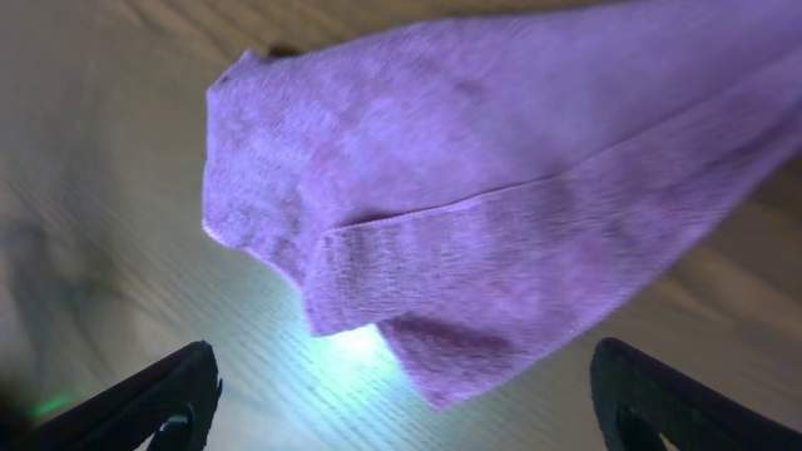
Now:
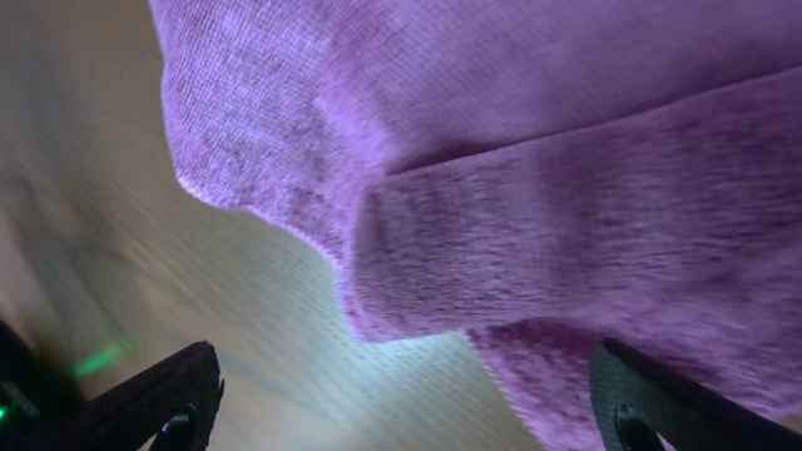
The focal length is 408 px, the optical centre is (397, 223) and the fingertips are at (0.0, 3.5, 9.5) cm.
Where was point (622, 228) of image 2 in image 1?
[450, 257]
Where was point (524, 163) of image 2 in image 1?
[406, 225]
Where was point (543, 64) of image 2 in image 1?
[416, 176]
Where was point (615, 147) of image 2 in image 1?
[447, 218]
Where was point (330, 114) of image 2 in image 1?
[305, 194]
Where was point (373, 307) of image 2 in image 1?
[323, 304]
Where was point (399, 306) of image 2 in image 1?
[338, 303]
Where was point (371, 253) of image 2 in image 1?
[323, 271]
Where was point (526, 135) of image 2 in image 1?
[408, 210]
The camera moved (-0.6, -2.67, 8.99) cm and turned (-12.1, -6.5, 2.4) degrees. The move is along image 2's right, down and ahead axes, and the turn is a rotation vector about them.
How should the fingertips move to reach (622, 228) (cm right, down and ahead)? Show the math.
Match in image 1: (450, 257)
Lens distortion: small
Corrected for the turn = (450, 257) rotated by (12.1, 6.5, -2.4) degrees = (498, 167)
Disparity in x = 498 - 622 = -124 px
Pixels from centre = 498 - 397 = 101 px
Depth = (focal length × move right - pixels from centre × move ahead) / disparity = (408 × (-0.6) - 101 × 8.99) / (-124) = (-244.8 - 907.99) / (-124) = -1152.79 / (-124) = 9.3 cm
Right of the camera = (x - centre x) × depth / focal length = (622 - 397) × 9.3 / 408 = 5.1 cm
Down from the camera = (y - centre y) × depth / focal length = (228 - 223) × 9.3 / 408 = 0.1 cm
From the fingertips = (right, down, depth) - fingertips = (5.1, 0.1, 9.3) - (0.0, 3.5, 9.5) = (5.1, -3.4, -0.2) cm
Between the fingers? no
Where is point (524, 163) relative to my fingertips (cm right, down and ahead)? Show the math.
Match in image 1: (406, 225)
Lens distortion: small
Corrected for the turn = (406, 225) rotated by (12.1, 6.5, -2.4) degrees = (452, 136)
Disparity in x = 452 - 524 = -72 px
Pixels from centre = 452 - 397 = 55 px
Depth = (focal length × move right - pixels from centre × move ahead) / disparity = (408 × (-0.6) - 55 × 8.99) / (-72) = (-244.8 - 494.45) / (-72) = -739.25 / (-72) = 10.3 cm
Right of the camera = (x - centre x) × depth / focal length = (524 - 397) × 10.3 / 408 = 3.2 cm
Down from the camera = (y - centre y) × depth / focal length = (163 - 223) × 10.3 / 408 = -1.5 cm
From the fingertips = (right, down, depth) - fingertips = (3.2, -1.5, 10.3) - (0.0, 3.5, 9.5) = (3.2, -5.0, 0.8) cm
Between the fingers? no
